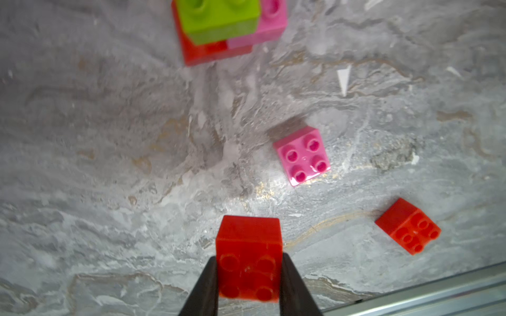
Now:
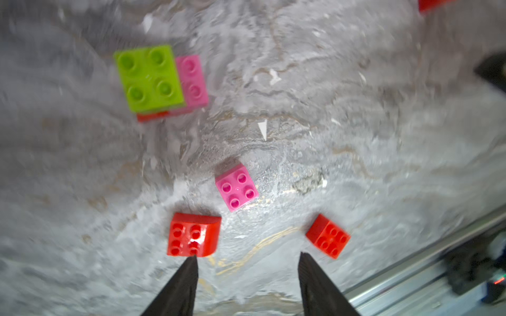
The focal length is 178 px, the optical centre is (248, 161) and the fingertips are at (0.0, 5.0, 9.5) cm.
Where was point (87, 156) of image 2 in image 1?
[128, 107]
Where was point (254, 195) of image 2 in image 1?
[326, 168]
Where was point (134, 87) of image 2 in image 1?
out of view
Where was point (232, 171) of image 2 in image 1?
[300, 136]
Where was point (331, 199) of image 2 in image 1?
[419, 181]
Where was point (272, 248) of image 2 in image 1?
[331, 232]
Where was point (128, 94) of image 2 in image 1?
[182, 1]
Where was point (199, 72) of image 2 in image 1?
out of view
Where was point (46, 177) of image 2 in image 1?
[88, 129]
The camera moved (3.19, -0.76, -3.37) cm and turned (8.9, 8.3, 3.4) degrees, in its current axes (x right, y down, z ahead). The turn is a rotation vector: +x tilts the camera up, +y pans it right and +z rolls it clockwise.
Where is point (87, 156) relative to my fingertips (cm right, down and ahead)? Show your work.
Match in image 1: (128, 107)
Lens distortion: small, but non-square pixels can throw off triangulation
Depth by eye ≈ 15.5 cm
Right of the camera = (x − centre x) × depth / focal length = (87 − 248) × 15.5 / 178 = -14.0 cm
Down from the camera = (y − centre y) × depth / focal length = (156 − 161) × 15.5 / 178 = -0.4 cm
Offset = (right, down, depth) − fingertips = (-14.0, -0.4, 15.5) − (0.0, 5.0, 9.5) = (-14.0, -5.4, 6.0) cm
Is that point where the fingertips would close? no
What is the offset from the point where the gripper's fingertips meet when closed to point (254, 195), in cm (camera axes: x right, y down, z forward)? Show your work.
Match in image 1: (326, 168)
Lens distortion: small
Corrected for the turn = (326, 168) rotated by (-8.9, -8.3, -3.4) degrees = (299, 191)
Parallax in x = 299 − 254 = 45 px
Pixels from centre = 299 − 248 = 51 px
Depth = (focal length × move right − pixels from centre × move ahead) / parallax = (178 × 3.19 − 51 × (-3.37)) / 45 = (567.82 − (-171.87)) / 45 = 739.69 / 45 = 16.4 cm
Right of the camera ≈ 0.5 cm
Down from the camera ≈ 2.9 cm
Offset = (right, down, depth) − fingertips = (0.5, 2.9, 16.4) − (0.0, 5.0, 9.5) = (0.5, -2.1, 6.9) cm
Is that point where the fingertips would close? no
